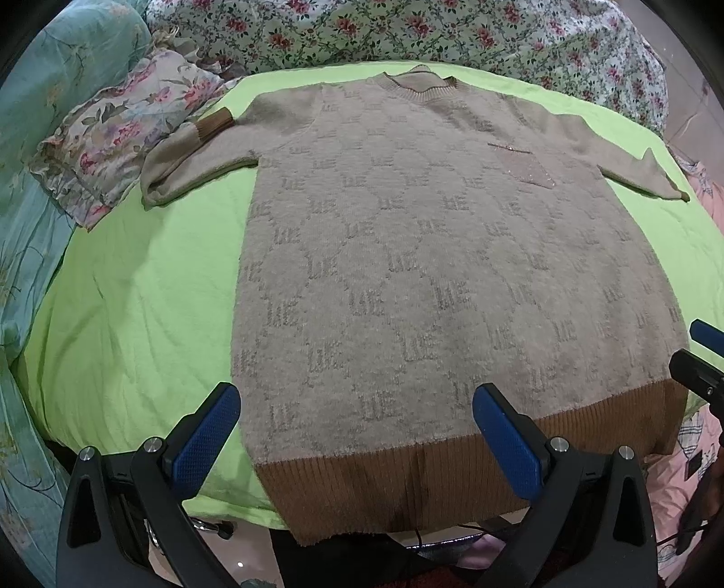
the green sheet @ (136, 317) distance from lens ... 22.0 centimeters
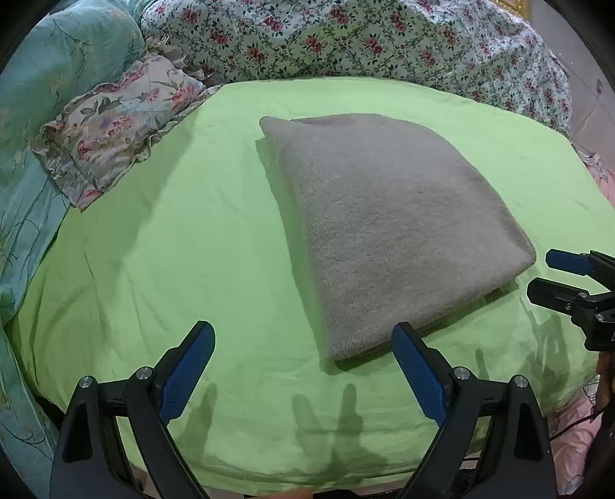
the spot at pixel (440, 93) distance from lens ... 43.8 centimeters
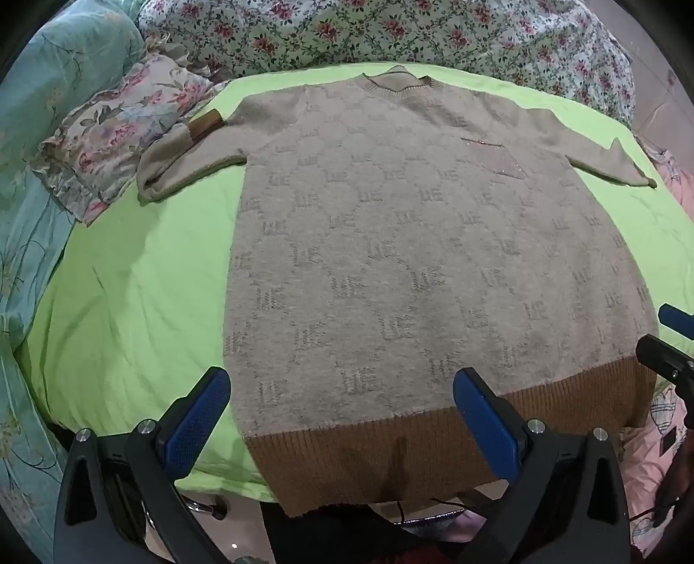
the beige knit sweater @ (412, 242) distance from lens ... 23.1 centimeters
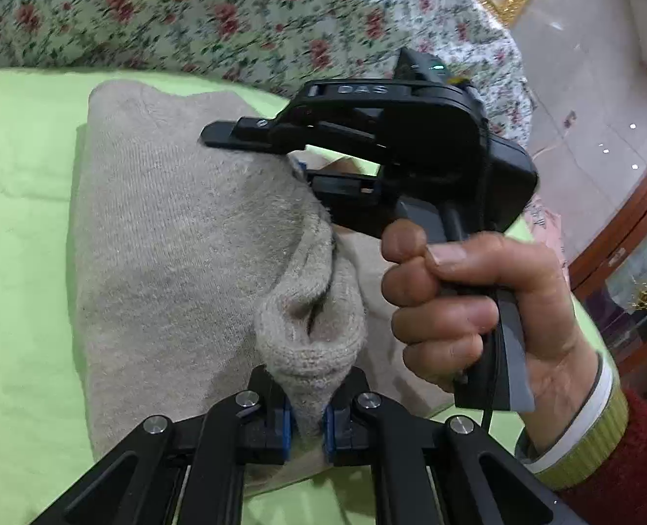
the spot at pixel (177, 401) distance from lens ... 10.9 centimeters
